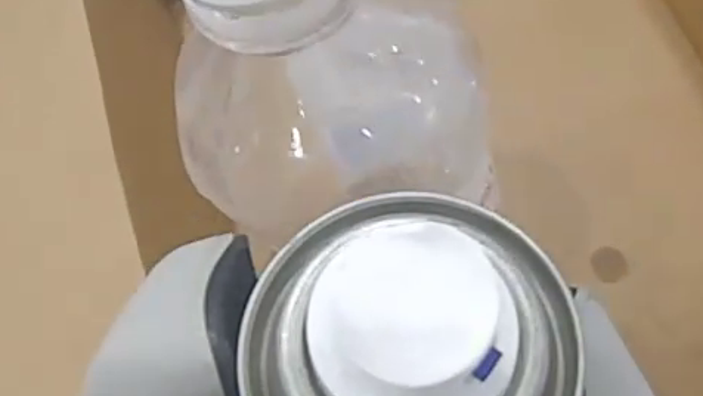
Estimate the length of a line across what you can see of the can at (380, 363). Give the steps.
Real size ≈ 4.9 cm
Opposite edges: (237, 363), (582, 363)
Size in the image = 582 - 237 = 345 px
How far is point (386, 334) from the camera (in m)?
0.09
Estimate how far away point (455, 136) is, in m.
0.14
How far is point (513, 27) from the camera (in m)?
0.30
